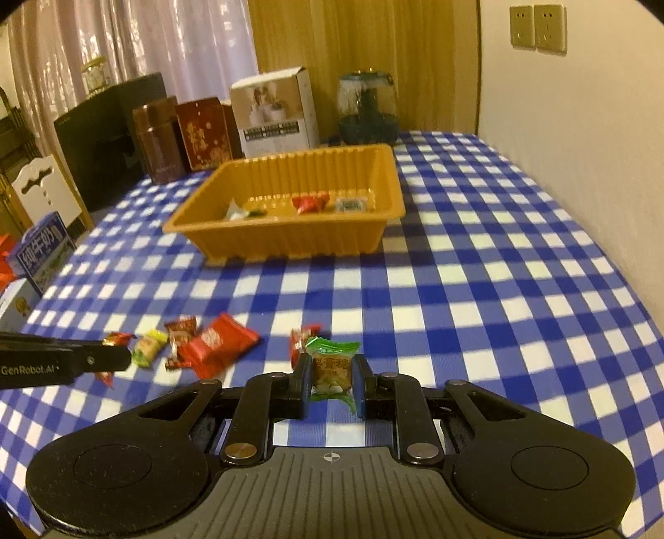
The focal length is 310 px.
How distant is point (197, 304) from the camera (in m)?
0.317

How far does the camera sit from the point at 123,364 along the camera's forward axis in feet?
0.527

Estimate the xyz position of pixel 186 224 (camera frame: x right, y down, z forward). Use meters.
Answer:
(-0.180, -0.078, 0.350)

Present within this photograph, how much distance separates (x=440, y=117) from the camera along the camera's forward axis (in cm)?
62.7

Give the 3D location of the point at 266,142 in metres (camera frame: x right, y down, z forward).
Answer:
(-0.125, -0.278, 0.543)

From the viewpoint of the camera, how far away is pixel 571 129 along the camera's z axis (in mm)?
316

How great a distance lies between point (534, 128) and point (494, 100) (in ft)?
0.550

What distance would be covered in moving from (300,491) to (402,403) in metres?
0.038

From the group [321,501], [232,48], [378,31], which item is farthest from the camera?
[232,48]

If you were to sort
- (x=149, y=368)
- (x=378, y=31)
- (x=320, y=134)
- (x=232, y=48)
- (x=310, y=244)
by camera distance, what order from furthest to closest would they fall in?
(x=232, y=48), (x=320, y=134), (x=378, y=31), (x=310, y=244), (x=149, y=368)

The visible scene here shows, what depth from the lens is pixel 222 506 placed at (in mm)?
41

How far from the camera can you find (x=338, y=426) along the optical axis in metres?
0.204

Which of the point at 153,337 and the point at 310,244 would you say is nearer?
the point at 153,337

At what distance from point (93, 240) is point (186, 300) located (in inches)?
13.36

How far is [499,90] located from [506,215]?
35.2 centimetres

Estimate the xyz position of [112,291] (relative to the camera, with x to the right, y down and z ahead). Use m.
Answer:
(-0.297, 0.005, 0.347)

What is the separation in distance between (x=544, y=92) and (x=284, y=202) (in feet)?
1.582

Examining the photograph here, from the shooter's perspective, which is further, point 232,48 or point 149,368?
point 232,48

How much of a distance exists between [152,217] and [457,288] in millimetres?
510

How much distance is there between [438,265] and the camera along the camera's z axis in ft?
1.041

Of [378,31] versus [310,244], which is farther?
[378,31]

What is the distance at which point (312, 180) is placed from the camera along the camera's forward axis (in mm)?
458

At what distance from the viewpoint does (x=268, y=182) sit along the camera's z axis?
1.531ft
